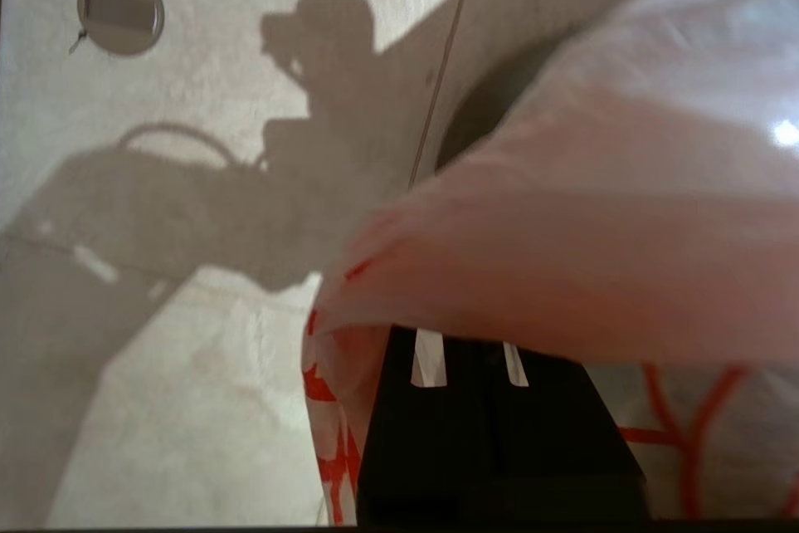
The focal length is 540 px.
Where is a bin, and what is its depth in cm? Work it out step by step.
Position in the image: (495, 104)
Edge pixels: (436, 161), (545, 36)
Apparent span = √((545 - 436)² + (161 - 36)²) = 166 px
Actual span ≈ 11.3 cm
Depth = focal length × actual span / apparent span = 540 × 11.3 / 166 = 36.8 cm
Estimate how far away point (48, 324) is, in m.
0.438
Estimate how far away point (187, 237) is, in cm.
41.3
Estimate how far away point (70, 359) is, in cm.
44.6
